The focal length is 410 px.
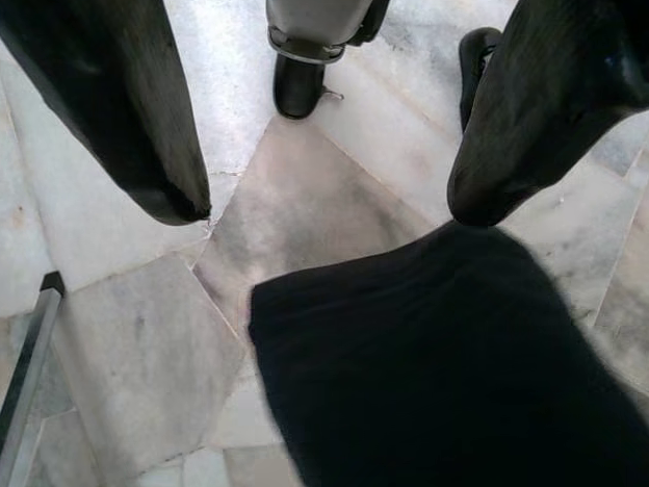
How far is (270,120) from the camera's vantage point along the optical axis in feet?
2.024

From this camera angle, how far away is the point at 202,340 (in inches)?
25.72

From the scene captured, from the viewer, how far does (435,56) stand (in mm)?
621

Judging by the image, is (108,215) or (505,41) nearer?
(505,41)

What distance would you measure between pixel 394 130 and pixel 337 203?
13.9 cm

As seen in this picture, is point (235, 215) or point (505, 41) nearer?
point (505, 41)

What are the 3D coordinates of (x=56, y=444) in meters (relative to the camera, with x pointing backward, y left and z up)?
(-0.654, 0.428, -0.322)

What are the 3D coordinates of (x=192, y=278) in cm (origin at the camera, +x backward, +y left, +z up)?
(-63.9, 20.2, -5.3)

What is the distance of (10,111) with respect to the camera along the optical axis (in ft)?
1.950

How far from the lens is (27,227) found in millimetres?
613

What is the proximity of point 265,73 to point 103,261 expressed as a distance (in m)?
0.372

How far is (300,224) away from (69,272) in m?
0.357

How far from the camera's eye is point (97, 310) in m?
0.635

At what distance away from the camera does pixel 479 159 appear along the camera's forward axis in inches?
3.39

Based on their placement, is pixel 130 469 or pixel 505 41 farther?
pixel 130 469

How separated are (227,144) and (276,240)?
161 millimetres

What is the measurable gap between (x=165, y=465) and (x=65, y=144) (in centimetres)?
52.9

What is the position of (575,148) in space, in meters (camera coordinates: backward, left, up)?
(-0.067, -0.041, 0.015)

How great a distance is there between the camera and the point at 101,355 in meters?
0.643

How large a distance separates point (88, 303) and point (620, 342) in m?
0.892

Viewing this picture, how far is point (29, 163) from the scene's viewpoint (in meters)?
0.604
